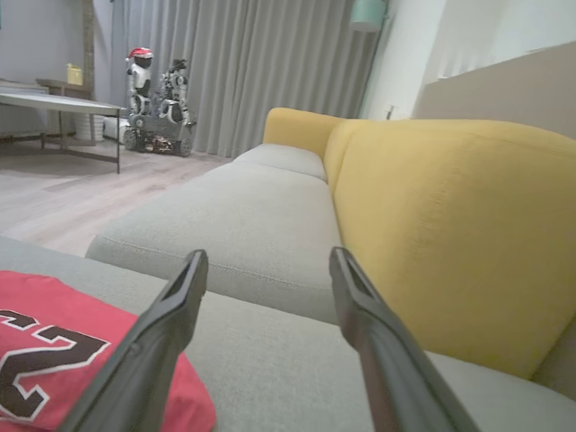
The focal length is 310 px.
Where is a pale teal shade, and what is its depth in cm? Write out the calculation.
Location: (366, 16)
Edges: (351, 11), (384, 17)
Span in pixels = sqrt((384 - 351)^2 + (17 - 11)^2) = 34 px
True span ≈ 29.0 cm
Distance = focal length * true span / span in pixels = 310 * 29.0 / 34 = 264.4 cm
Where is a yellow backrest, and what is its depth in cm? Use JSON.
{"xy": [479, 201], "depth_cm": 42.4}
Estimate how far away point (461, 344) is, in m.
0.495
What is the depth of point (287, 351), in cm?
34.3
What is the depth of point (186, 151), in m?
3.309
